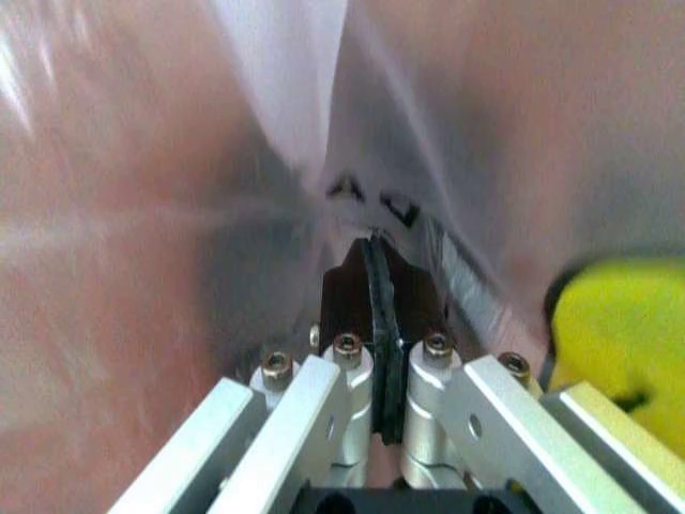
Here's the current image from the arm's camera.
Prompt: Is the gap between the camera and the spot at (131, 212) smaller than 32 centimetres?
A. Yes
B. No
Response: A.

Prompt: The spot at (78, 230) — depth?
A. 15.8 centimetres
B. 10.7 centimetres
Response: A.

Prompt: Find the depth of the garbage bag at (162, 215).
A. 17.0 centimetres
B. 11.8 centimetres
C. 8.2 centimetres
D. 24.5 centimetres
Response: A.

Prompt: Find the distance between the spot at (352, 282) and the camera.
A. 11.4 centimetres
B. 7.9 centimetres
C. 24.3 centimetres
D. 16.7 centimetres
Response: A.

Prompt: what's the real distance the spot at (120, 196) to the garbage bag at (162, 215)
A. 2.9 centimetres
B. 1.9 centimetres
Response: B.

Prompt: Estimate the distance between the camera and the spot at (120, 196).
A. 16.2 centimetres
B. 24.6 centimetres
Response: A.

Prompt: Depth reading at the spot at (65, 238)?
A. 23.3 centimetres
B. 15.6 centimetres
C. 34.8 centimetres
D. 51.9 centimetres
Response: B.

